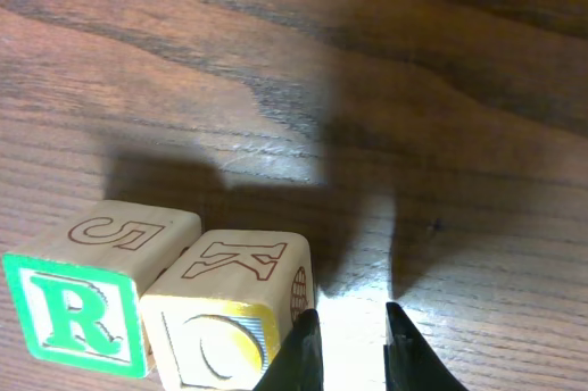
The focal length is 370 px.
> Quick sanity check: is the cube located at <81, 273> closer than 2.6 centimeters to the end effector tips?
No.
